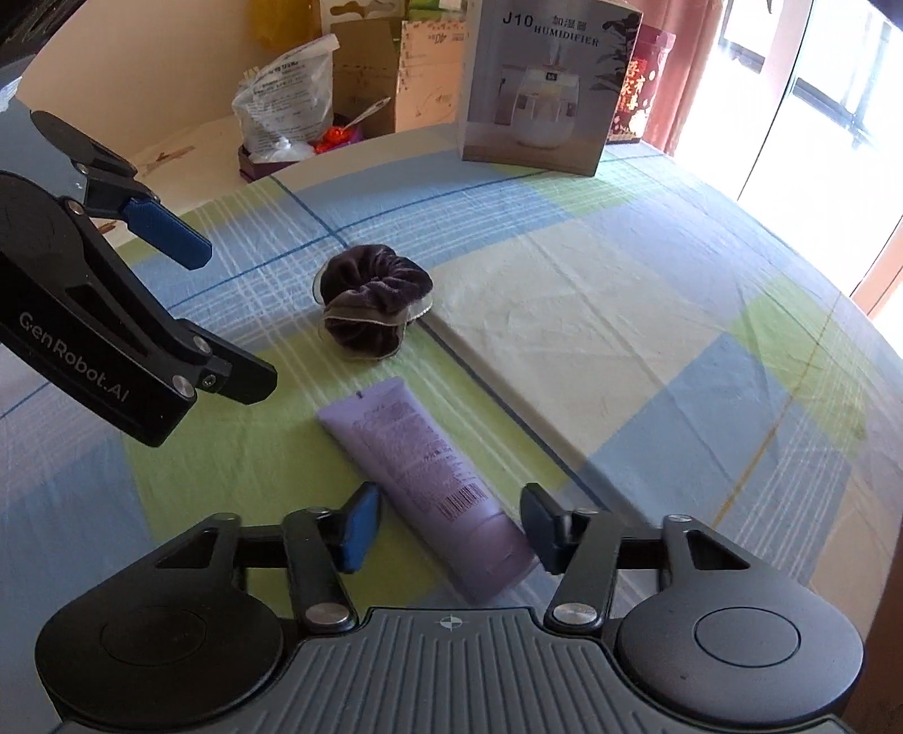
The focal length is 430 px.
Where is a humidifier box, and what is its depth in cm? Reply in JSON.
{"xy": [542, 85], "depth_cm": 28.2}
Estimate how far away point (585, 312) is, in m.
0.235
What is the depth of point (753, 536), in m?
0.159
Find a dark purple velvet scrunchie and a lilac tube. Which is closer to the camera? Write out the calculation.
Dark purple velvet scrunchie: at (373, 300), depth ≈ 18.2 cm
Lilac tube: at (418, 463), depth ≈ 14.7 cm
Comparison: 14.7 < 18.2
Answer: lilac tube
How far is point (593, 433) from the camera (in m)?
0.187
